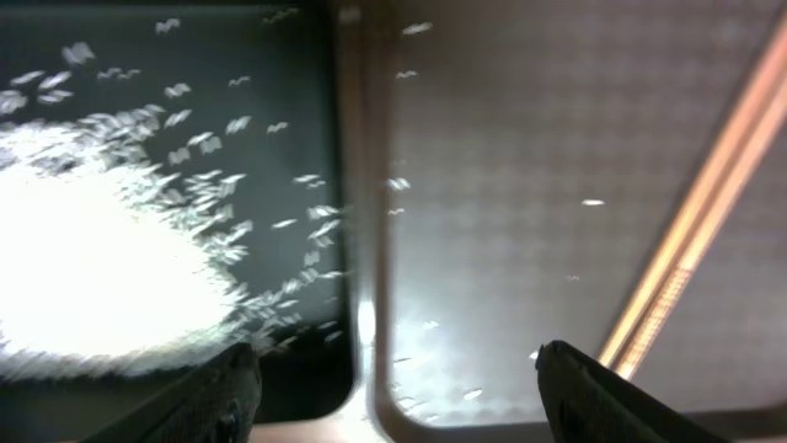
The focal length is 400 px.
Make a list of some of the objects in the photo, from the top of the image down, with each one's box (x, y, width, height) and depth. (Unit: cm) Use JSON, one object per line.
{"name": "gray tray", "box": [0, 1, 354, 441], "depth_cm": 17.4}
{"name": "white rice pile", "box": [0, 105, 278, 275], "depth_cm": 18.7}

